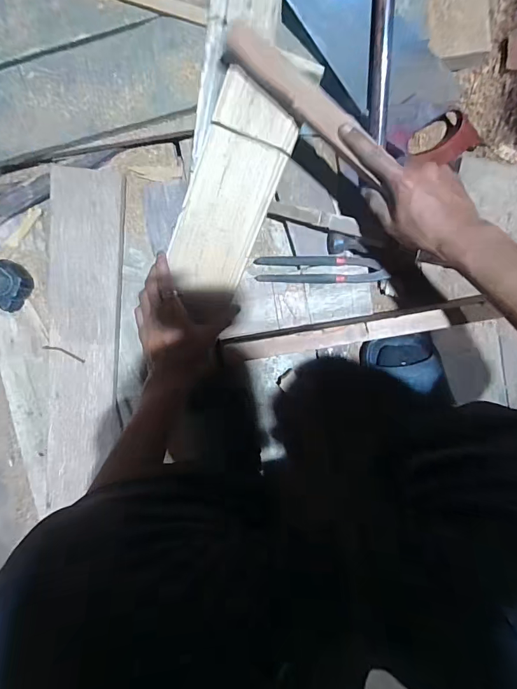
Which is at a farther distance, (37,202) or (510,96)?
(37,202)

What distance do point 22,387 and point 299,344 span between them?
48.6 centimetres

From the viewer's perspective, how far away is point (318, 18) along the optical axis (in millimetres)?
462

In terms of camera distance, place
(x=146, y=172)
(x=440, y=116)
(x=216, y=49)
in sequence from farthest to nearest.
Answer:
(x=146, y=172) → (x=440, y=116) → (x=216, y=49)

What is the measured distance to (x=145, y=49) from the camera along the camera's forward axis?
1.673ft

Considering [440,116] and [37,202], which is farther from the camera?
[37,202]

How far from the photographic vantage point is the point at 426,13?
1.574ft

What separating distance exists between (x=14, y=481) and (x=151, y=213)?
52.6 cm

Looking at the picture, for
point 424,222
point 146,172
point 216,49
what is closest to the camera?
point 424,222

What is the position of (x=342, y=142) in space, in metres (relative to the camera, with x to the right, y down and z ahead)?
(0.095, -0.227, 0.428)

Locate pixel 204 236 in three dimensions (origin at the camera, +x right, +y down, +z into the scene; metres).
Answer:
(-0.072, -0.142, 0.501)

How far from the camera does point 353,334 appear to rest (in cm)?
48.0

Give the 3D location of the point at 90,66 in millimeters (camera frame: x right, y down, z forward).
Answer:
(-228, -377, 516)

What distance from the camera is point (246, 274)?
0.595 metres

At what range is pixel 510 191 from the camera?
0.513m

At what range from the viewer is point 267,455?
63.2 centimetres

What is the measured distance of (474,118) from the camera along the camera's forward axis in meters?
0.549

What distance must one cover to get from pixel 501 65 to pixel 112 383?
0.721 meters

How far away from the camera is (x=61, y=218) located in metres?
0.577

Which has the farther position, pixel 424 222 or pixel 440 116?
pixel 440 116

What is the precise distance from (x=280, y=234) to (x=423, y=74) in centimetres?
26.8

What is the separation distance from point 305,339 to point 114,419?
35.5cm

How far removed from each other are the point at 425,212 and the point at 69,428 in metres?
0.612
